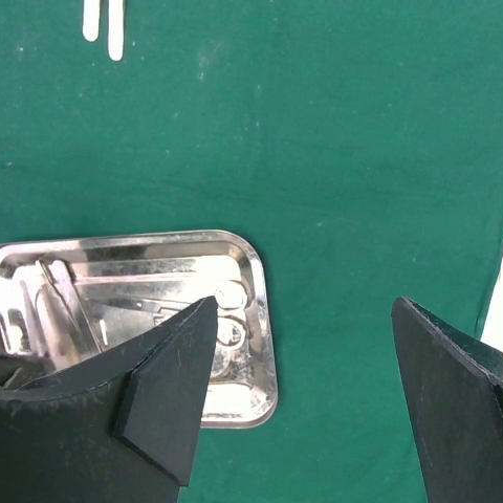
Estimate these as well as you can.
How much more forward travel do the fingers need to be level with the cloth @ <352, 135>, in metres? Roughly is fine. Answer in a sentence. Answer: The forward distance from the fingertips along the gripper's axis to the cloth @ <352, 135> is 0.16 metres.
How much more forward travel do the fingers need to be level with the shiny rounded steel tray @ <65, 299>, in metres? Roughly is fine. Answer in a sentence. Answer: The forward distance from the fingertips along the gripper's axis to the shiny rounded steel tray @ <65, 299> is 0.11 metres.
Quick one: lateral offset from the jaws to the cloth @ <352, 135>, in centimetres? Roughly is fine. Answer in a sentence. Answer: The side offset from the fingertips to the cloth @ <352, 135> works out to 3 centimetres to the right.
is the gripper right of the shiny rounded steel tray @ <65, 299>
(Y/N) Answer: Y
